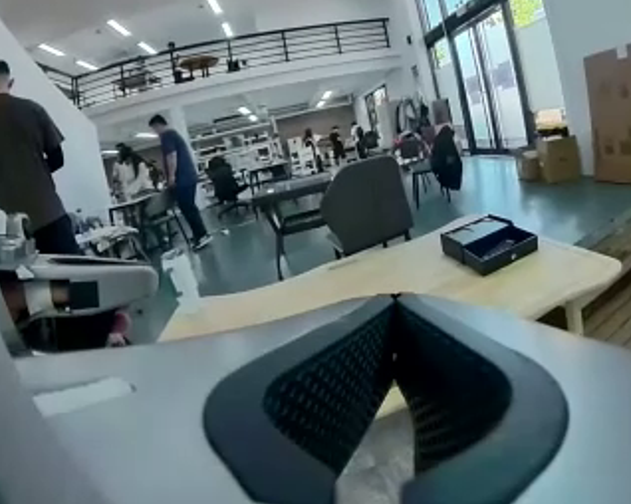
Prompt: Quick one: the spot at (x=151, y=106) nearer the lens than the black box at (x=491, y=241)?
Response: no

